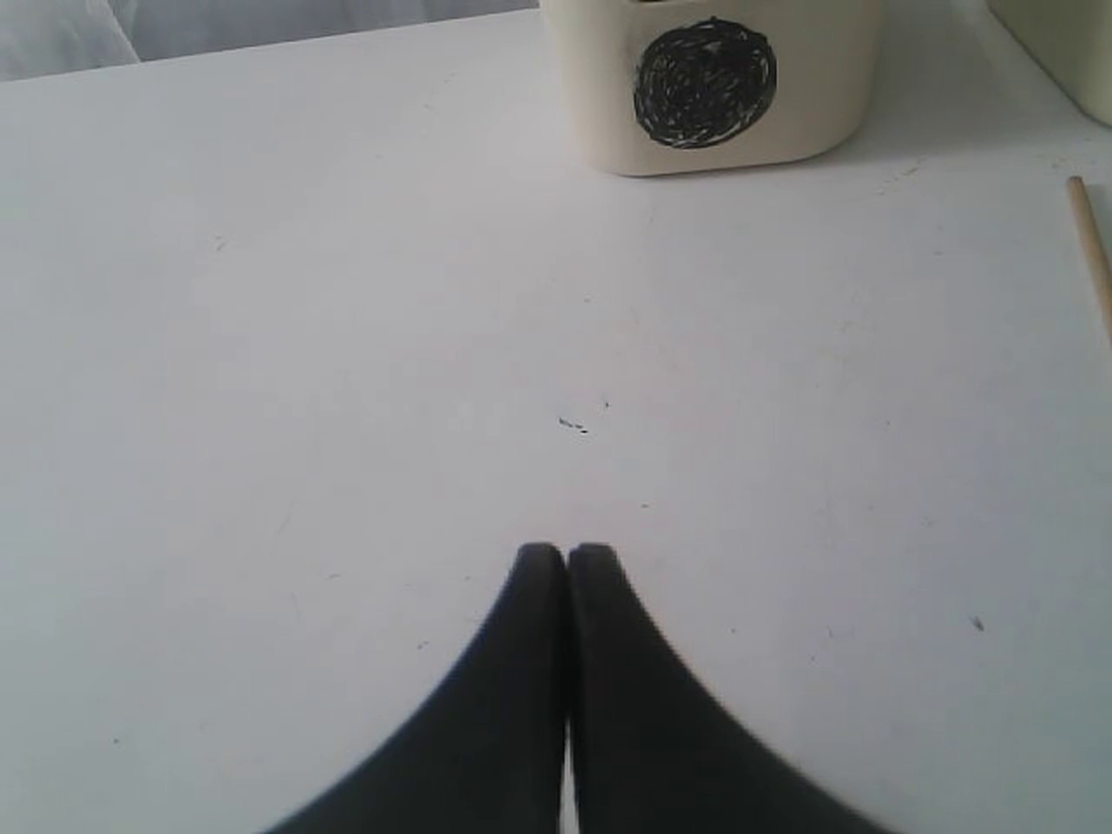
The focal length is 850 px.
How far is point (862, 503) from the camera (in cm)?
27.6
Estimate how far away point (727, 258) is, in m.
0.388
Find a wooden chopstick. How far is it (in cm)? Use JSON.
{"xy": [1093, 252], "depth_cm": 34.7}
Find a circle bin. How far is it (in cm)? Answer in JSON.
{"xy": [704, 89], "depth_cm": 39.0}
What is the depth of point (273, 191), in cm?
50.6
